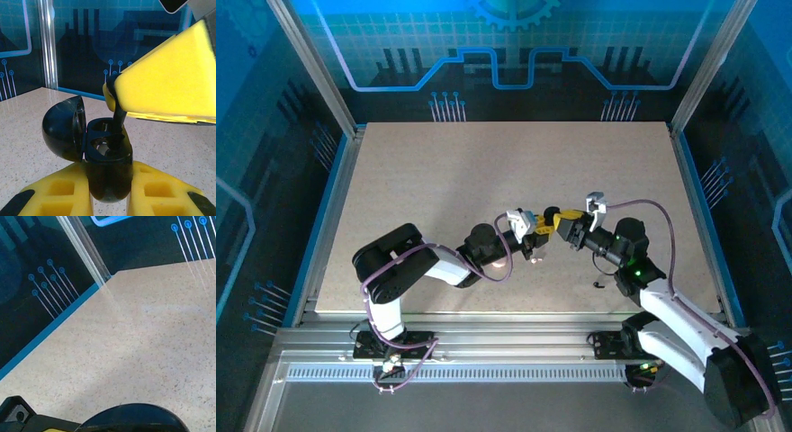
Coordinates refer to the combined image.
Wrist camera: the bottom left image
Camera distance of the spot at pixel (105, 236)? 864 millimeters.
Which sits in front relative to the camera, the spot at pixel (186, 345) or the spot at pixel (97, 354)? The spot at pixel (186, 345).
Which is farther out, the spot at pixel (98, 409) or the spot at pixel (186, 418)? The spot at pixel (98, 409).
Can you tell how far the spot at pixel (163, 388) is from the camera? 408 millimeters.
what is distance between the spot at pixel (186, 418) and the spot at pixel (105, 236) 639 millimeters.
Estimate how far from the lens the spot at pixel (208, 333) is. 459 millimeters.
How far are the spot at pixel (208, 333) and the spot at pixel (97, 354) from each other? 217 millimeters.
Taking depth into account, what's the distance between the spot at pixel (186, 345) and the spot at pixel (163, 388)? 89 millimeters.
